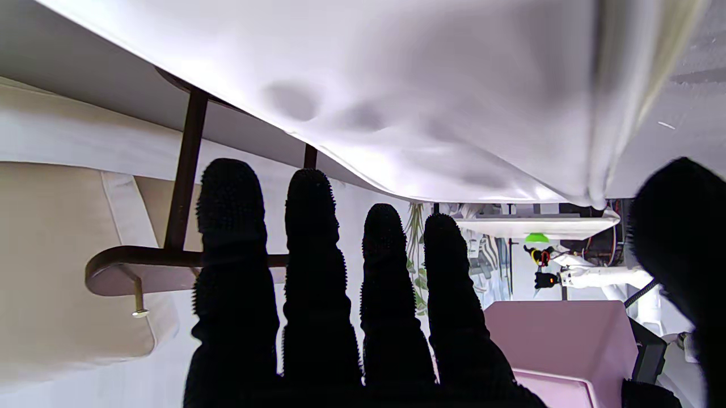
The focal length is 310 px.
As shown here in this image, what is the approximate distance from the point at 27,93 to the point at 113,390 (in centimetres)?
33.2

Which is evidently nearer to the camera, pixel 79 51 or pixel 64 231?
pixel 79 51

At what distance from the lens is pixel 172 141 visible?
1.444 ft

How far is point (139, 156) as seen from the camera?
41.2 centimetres

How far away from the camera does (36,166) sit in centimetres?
33.1

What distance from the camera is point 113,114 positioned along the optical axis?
1.195 ft

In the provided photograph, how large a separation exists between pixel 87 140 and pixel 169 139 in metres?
0.089

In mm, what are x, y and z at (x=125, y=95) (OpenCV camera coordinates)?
(-251, -109, 315)

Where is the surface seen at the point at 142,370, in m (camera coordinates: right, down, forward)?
(-0.283, 0.210, 0.380)

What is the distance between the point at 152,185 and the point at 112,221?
7.0cm

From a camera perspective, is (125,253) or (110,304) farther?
(110,304)

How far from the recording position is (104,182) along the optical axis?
14.92 inches

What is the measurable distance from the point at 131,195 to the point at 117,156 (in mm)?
51

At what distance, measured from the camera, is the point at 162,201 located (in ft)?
1.421

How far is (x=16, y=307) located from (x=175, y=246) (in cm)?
19.3

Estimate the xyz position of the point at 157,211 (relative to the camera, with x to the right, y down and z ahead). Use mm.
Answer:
(-293, 14, 426)

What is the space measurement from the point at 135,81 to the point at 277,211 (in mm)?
367

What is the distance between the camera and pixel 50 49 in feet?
0.781

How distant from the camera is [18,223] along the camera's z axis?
0.311m

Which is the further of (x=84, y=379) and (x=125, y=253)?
(x=84, y=379)

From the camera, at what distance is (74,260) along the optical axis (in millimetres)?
334
